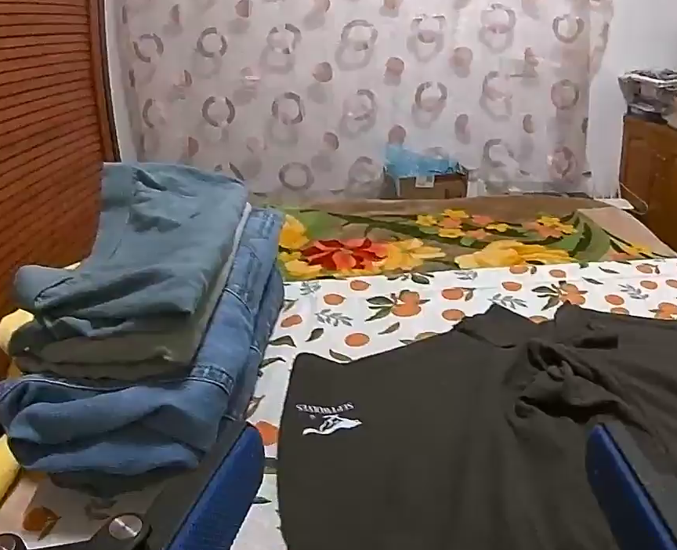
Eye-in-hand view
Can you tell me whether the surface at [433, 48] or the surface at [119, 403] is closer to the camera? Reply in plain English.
Comparing the surface at [433, 48] with the surface at [119, 403], the nearer to the camera is the surface at [119, 403].
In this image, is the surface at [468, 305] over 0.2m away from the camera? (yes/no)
Yes
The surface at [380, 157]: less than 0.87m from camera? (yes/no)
No
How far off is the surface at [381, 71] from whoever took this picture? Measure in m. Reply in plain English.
Measured from the camera, the surface at [381, 71] is 1.95m away.
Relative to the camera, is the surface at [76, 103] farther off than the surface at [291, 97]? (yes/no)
No
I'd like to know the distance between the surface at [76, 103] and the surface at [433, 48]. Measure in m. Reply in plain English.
The Euclidean distance from the surface at [76, 103] to the surface at [433, 48] measures 1.45m.
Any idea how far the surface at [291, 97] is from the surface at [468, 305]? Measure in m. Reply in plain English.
The vector from the surface at [291, 97] to the surface at [468, 305] has a length of 1.81m.
